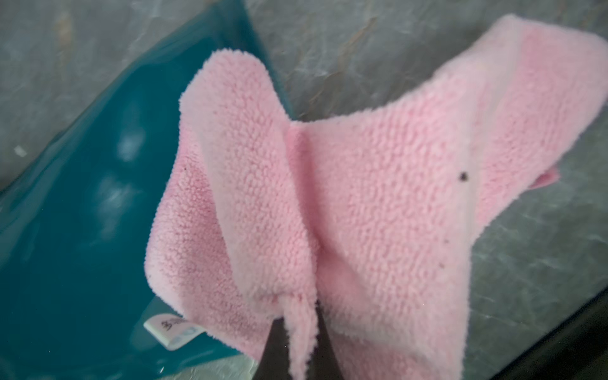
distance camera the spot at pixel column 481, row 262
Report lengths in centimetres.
Somewhere near 12.4 centimetres.
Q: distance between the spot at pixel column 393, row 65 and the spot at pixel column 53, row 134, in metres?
Around 0.225 metres.
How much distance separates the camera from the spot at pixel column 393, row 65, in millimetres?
Looks like 119 millimetres.
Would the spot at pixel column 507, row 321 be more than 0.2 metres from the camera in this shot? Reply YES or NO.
NO
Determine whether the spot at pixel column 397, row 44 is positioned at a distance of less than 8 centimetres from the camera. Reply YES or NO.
NO
